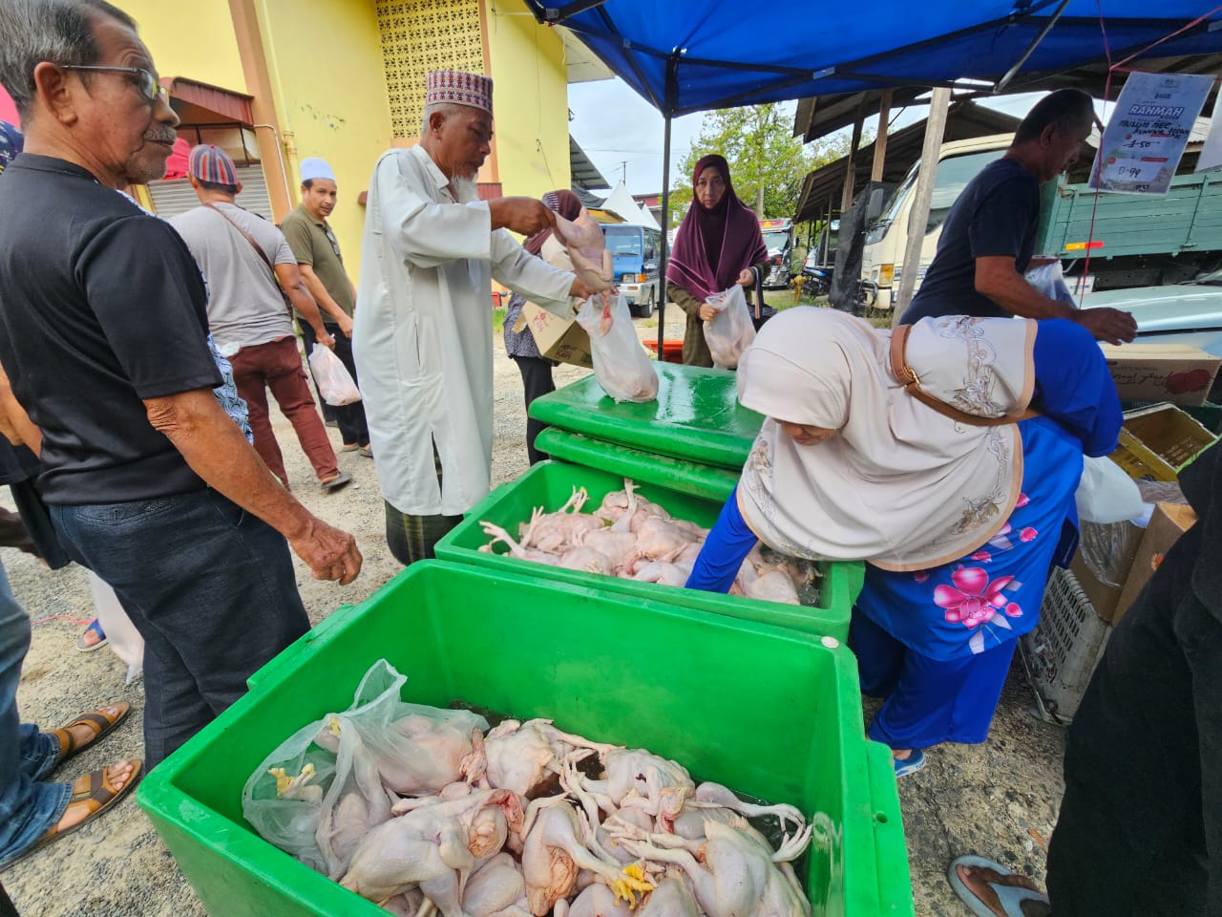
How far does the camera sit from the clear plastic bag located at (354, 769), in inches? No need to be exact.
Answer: Approximately 39 in
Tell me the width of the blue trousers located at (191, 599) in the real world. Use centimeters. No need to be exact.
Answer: Approximately 39 cm
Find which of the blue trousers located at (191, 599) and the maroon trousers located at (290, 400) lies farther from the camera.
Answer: The maroon trousers
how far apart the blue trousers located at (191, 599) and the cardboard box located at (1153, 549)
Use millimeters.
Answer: Approximately 2009 mm
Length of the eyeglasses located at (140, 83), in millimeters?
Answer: Approximately 177 mm
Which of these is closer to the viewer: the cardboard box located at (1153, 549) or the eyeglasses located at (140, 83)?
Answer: The eyeglasses
